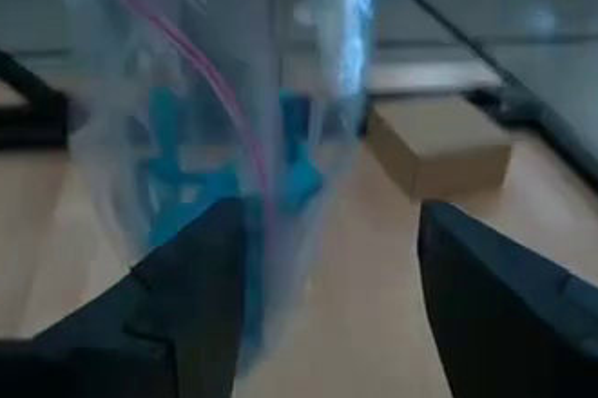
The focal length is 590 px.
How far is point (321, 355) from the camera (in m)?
0.406
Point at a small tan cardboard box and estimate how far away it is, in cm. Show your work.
Position in the image: (439, 147)
Opposite edges: (372, 151), (510, 143)
Apparent span = √((510 − 372)² + (151 − 143)²) = 138 px
Physical span ≈ 13.4 cm
Depth = focal length × physical span / apparent span = 590 × 13.4 / 138 = 57.3 cm
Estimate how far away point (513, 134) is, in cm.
68.0
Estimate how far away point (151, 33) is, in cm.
12.8
